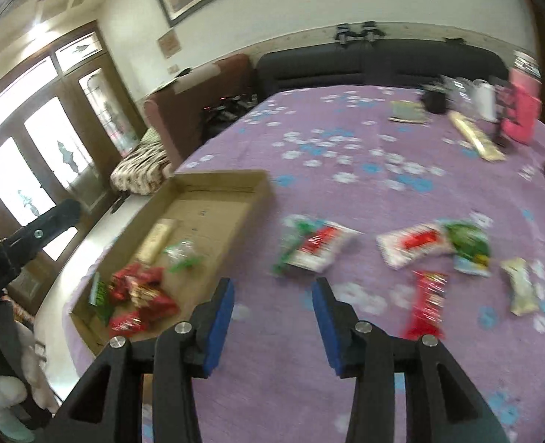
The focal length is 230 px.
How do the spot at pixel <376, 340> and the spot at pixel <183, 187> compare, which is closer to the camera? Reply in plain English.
Of the two, the spot at pixel <376, 340> and the spot at pixel <183, 187>, the one nearest the camera is the spot at pixel <376, 340>.
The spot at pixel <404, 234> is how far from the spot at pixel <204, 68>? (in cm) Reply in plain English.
Straight-line distance, the spot at pixel <204, 68> to the spot at pixel <404, 234>: 163.3 centimetres.
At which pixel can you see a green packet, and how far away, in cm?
<467, 247>, 14.6 centimetres
